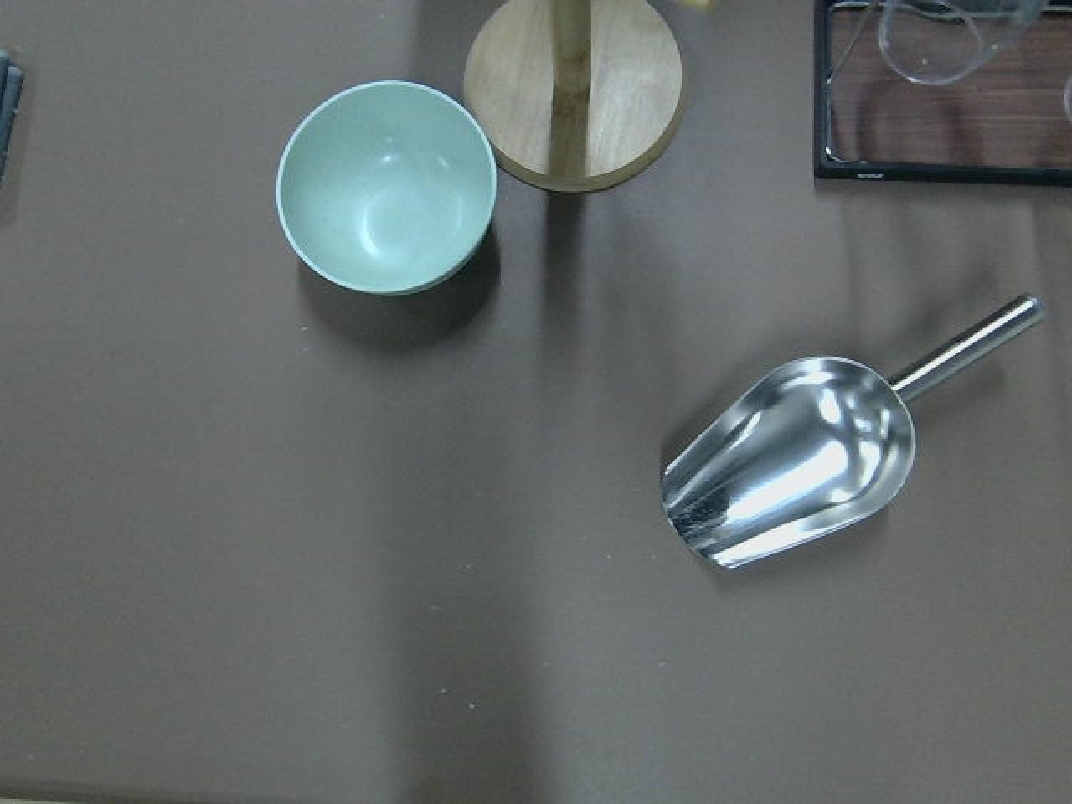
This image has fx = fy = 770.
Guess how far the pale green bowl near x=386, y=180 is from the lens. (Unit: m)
0.515 meters.

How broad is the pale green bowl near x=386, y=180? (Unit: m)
0.131 meters.

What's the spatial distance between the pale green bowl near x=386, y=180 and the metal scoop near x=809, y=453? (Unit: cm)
32.1 centimeters.

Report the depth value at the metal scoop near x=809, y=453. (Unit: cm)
45.8 centimeters.

